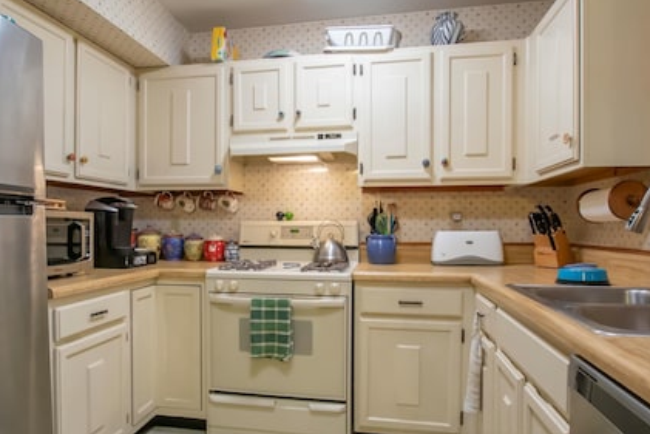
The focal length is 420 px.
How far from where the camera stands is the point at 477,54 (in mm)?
2334

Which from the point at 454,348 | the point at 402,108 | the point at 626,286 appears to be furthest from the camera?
the point at 402,108

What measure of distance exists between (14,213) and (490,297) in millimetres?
1623

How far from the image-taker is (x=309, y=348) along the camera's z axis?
2030mm

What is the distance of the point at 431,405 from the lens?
2025mm

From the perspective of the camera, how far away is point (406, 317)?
203 centimetres

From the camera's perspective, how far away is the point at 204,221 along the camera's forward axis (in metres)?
2.76

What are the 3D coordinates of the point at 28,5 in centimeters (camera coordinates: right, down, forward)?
(-124, -89, 164)

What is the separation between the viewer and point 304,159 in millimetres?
2565

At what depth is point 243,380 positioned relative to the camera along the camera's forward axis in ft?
6.74

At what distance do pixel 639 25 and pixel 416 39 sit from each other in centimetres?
121

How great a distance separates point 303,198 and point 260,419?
1.31 m

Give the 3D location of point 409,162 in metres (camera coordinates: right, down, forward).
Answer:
(0.45, -0.30, 2.38)

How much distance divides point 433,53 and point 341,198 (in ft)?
3.14

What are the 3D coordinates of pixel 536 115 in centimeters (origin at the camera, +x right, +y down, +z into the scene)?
(100, -49, 213)

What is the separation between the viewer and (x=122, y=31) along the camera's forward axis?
2.01m

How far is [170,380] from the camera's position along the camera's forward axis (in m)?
2.12

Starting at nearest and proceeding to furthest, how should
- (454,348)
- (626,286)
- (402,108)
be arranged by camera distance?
(626,286) → (454,348) → (402,108)

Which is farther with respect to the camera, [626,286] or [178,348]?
[178,348]

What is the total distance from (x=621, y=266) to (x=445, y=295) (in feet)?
2.32

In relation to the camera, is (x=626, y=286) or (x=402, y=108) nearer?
(x=626, y=286)

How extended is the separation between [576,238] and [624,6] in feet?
4.03

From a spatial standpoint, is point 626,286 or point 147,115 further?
point 147,115
